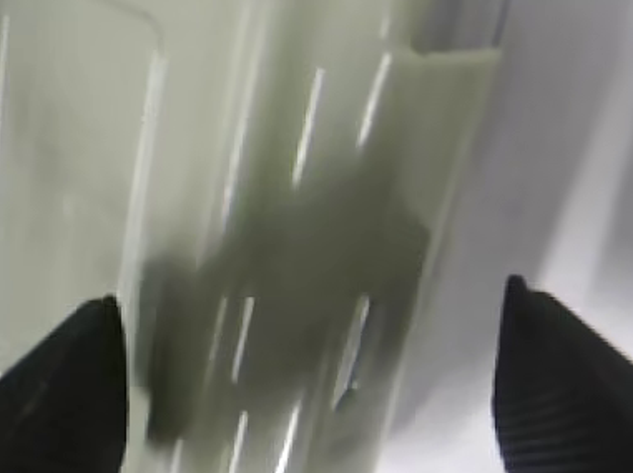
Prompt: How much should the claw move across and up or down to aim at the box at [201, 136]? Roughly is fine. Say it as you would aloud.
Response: Left: two centimetres and up: three centimetres

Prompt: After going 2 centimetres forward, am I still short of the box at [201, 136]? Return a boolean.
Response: False

